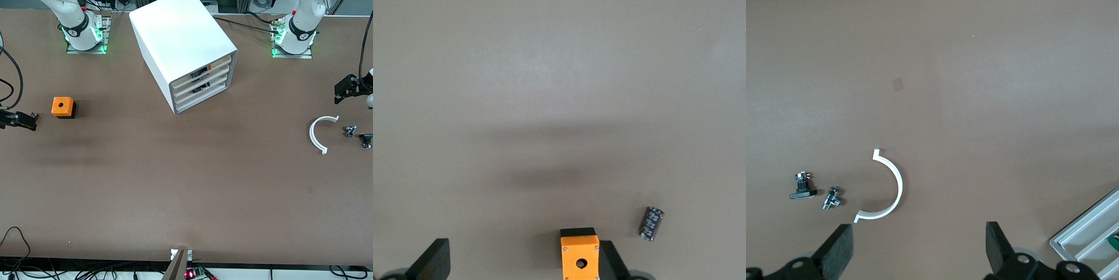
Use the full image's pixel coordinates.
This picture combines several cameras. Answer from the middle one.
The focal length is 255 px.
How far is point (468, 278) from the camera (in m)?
0.556
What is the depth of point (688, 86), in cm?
46.3
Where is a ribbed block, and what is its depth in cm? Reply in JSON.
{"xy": [651, 223], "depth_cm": 50.4}
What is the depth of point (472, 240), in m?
0.536
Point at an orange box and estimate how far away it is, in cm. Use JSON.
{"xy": [579, 259], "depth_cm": 49.0}
